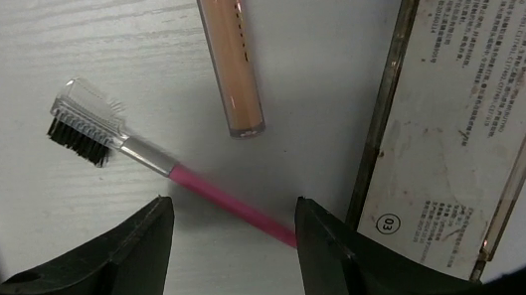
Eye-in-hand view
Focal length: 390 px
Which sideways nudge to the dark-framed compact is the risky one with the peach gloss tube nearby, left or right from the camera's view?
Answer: left
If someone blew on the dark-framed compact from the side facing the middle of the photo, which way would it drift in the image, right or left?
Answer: right
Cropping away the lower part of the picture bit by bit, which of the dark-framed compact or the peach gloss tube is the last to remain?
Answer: the peach gloss tube
